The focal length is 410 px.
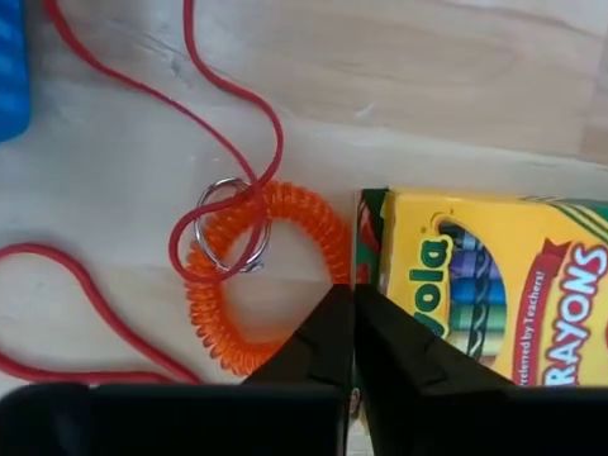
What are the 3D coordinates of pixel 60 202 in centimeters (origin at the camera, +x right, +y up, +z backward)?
(-6.2, 0.7, -10.5)

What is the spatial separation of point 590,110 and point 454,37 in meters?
0.05

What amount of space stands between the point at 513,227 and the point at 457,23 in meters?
0.06

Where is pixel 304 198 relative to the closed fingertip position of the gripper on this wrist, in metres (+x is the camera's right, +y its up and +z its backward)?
(-0.013, 0.027, -0.001)

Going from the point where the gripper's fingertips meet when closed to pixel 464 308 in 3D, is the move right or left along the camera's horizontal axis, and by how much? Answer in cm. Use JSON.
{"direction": "right", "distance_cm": 2.8}

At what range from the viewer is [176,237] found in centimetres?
11.0

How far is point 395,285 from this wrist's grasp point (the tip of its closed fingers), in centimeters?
1.3

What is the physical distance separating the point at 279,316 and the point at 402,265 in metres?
0.04

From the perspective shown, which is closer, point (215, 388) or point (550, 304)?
point (215, 388)

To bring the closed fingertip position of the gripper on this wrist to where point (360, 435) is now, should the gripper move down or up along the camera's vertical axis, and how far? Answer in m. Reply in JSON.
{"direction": "down", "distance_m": 0.042}

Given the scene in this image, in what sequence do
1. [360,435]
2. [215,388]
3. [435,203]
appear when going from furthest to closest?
[360,435], [435,203], [215,388]

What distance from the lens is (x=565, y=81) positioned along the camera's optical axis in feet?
0.37

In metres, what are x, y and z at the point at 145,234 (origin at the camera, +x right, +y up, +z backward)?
(-0.042, -0.002, -0.109)

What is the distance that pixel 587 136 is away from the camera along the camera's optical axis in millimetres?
116

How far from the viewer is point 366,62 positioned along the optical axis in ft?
0.35

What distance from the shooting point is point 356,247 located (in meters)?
0.11

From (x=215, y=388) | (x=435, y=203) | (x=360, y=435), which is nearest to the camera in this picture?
(x=215, y=388)

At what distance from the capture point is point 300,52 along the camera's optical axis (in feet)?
0.34

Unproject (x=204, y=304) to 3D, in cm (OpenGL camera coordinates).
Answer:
(-2.7, -2.1, -11.1)

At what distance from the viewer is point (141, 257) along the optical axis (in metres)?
0.11

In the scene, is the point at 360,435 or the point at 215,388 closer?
the point at 215,388

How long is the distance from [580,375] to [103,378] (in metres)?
0.13

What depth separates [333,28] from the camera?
0.10m

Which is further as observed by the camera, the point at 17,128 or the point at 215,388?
the point at 17,128

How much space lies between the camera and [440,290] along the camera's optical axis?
10.2cm

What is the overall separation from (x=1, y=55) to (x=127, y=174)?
0.04 metres

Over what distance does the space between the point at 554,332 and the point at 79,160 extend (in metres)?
0.13
